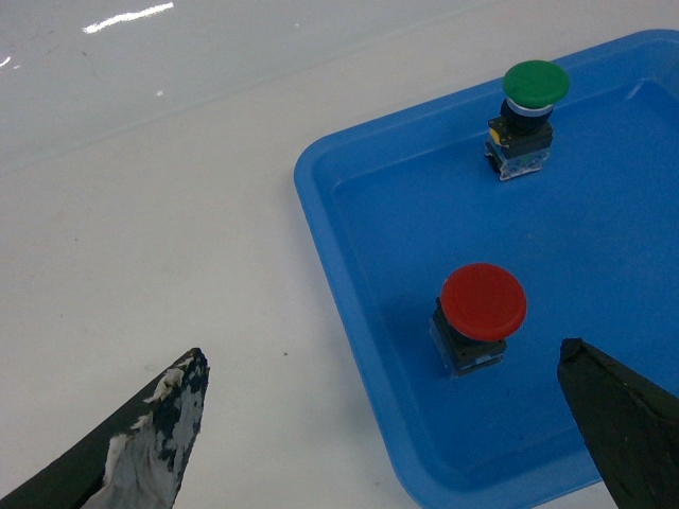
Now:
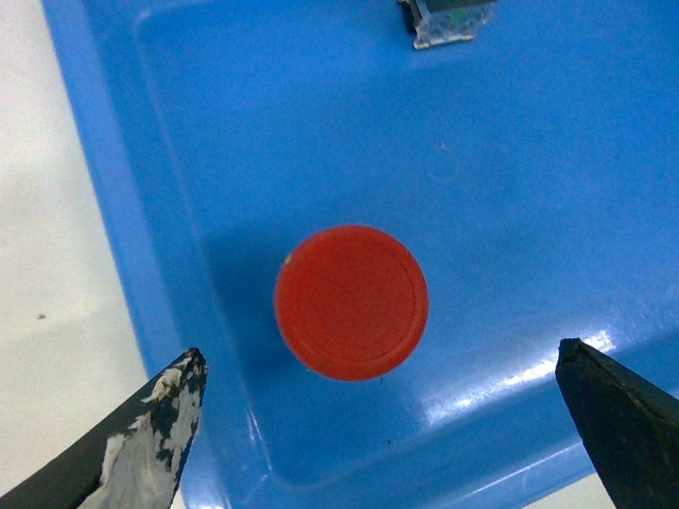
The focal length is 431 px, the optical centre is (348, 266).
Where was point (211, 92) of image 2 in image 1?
[377, 221]
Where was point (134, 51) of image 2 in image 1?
[333, 204]
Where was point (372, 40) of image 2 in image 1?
[472, 180]
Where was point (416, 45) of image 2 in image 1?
[501, 178]
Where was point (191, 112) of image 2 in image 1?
[366, 233]
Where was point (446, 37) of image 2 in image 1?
[520, 171]
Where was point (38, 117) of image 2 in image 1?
[283, 244]
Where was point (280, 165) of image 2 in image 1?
[422, 258]
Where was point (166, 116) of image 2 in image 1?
[352, 236]
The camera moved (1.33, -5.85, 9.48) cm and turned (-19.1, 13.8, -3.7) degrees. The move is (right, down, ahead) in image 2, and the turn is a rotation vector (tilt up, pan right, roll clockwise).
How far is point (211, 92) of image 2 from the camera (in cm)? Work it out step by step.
Same point in image 1: (377, 221)
Lens distortion: small
Corrected for the turn = (377, 221) rotated by (19.1, -13.8, 3.7) degrees = (277, 61)
Parallax in x = 277 − 211 = 66 px
Pixels from centre = 277 − 348 = -71 px
Depth = (focal length × move right − pixels from centre × move ahead) ÷ parallax = (431 × 1.33 − (-71) × 9.48) ÷ 66 = (573.23 − (-673.08)) ÷ 66 = 1246.31 ÷ 66 = 18.9 cm
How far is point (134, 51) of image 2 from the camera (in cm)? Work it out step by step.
Same point in image 1: (333, 204)
Lens distortion: small
Corrected for the turn = (333, 204) rotated by (19.1, -13.8, 3.7) degrees = (227, 32)
Parallax in x = 227 − 134 = 93 px
Pixels from centre = 227 − 348 = -121 px
Depth = (focal length × move right − pixels from centre × move ahead) ÷ parallax = (431 × 1.33 − (-121) × 9.48) ÷ 93 = (573.23 − (-1147.08)) ÷ 93 = 1720.31 ÷ 93 = 18.5 cm
